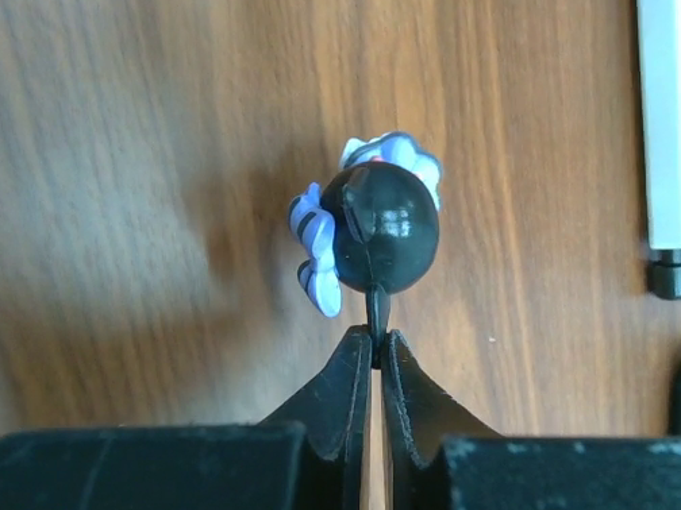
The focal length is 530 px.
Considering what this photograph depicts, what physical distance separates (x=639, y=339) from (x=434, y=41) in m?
0.239

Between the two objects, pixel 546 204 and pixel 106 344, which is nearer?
pixel 106 344

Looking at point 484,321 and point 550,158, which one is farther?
point 550,158

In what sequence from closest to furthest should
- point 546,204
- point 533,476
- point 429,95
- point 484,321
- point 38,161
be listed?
point 533,476 < point 38,161 < point 429,95 < point 484,321 < point 546,204

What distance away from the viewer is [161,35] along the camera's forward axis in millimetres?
153

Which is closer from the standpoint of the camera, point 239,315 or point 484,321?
point 239,315

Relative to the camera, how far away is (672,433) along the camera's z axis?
35.8 centimetres

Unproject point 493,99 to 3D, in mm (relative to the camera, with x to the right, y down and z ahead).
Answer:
(69, -70, 235)

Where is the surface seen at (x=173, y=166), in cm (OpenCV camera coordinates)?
(-4.7, -2.5, 15.6)

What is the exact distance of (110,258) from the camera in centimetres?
14.7

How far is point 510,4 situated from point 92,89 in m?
0.186

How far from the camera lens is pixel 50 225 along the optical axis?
13.8cm

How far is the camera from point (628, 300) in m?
0.317

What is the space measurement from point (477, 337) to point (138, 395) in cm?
14.5

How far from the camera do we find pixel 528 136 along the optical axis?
251 mm

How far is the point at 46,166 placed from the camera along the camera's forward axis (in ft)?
0.452

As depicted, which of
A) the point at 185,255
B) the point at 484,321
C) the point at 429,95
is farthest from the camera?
the point at 484,321

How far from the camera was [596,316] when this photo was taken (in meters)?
0.295

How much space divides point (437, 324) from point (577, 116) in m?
0.146

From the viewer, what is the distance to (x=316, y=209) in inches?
5.16

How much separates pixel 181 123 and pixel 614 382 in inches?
11.31

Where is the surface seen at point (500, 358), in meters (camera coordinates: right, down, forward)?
(0.076, 0.049, 0.245)

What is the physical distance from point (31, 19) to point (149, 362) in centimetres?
9.1
